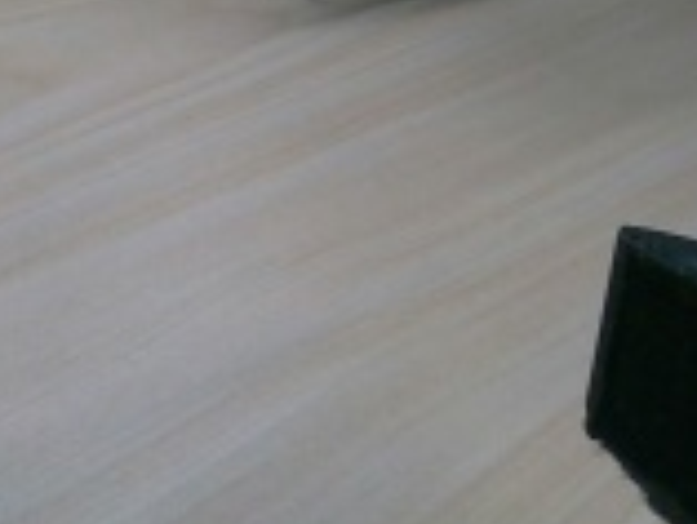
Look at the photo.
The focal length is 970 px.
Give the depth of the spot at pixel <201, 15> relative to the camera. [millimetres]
272
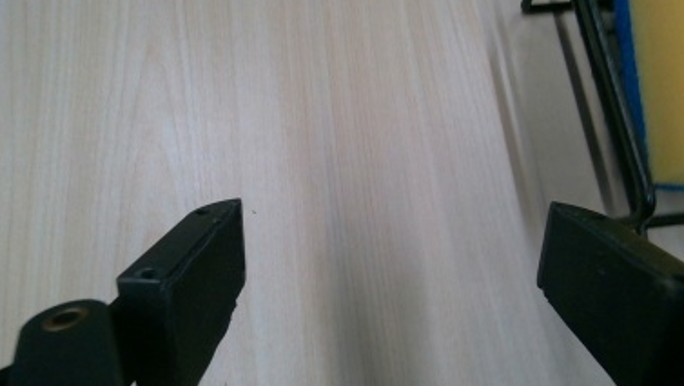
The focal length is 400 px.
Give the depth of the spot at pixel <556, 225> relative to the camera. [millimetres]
81
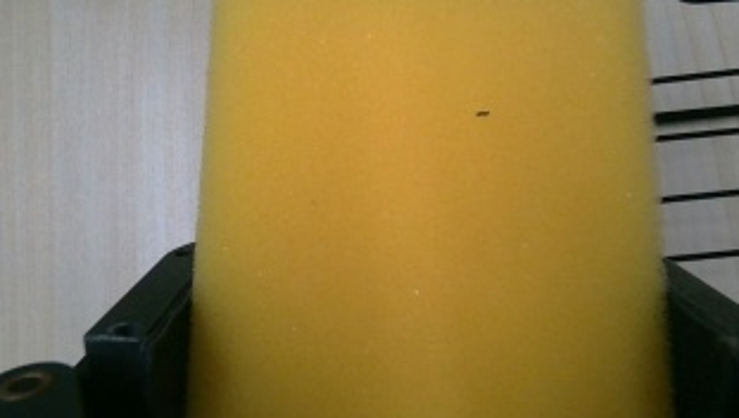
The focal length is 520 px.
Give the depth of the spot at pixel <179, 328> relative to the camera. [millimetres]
69
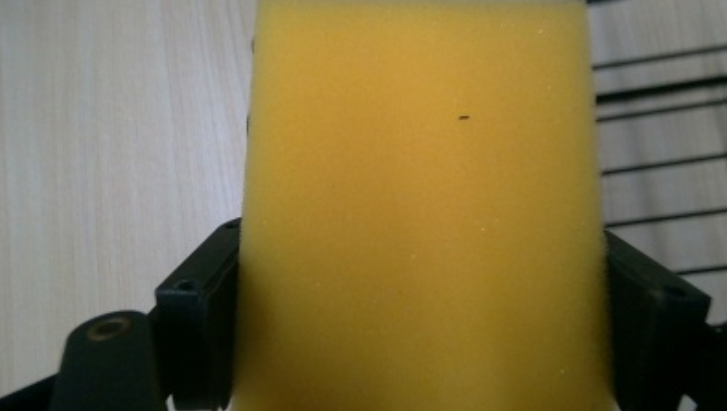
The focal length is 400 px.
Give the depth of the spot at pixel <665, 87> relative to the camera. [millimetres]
166
